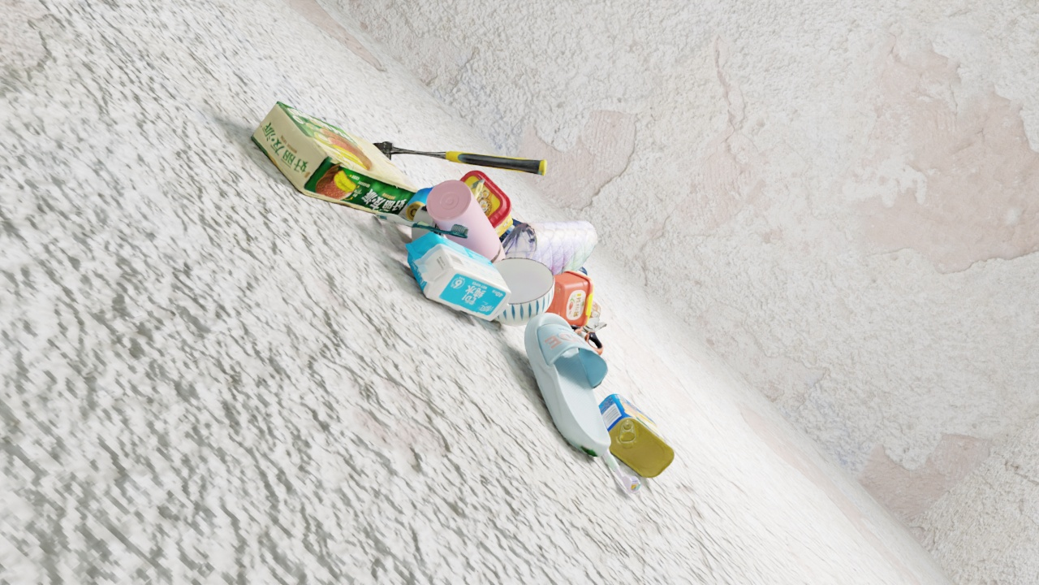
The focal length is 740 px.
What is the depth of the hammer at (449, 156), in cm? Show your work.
Edge pixels: (378, 148), (547, 168)
Real size across the line of sight ~ 31.2 cm
Size in pixels = sqrt((547 - 378)**2 + (168 - 148)**2) = 170 px
Depth = focal length * real size / size in pixels = 740 * 31.2 / 170 = 135.8 cm
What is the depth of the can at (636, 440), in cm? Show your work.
Edge pixels: (598, 405), (669, 465)
Real size across the line of sight ~ 12.8 cm
Size in pixels = sqrt((669 - 598)**2 + (465 - 405)**2) = 93 px
Depth = focal length * real size / size in pixels = 740 * 12.8 / 93 = 101.8 cm
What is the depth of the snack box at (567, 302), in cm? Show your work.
Edge pixels: (574, 271), (574, 326)
Real size across the line of sight ~ 9.8 cm
Size in pixels = 326 - 271 = 55 px
Depth = focal length * real size / size in pixels = 740 * 9.8 / 55 = 131.9 cm
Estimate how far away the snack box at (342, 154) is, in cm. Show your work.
Edge pixels: (255, 129), (407, 201)
Real size across the line of sight ~ 23.2 cm
Size in pixels = sqrt((407 - 255)**2 + (201 - 129)**2) = 168 px
Depth = focal length * real size / size in pixels = 740 * 23.2 / 168 = 102.2 cm
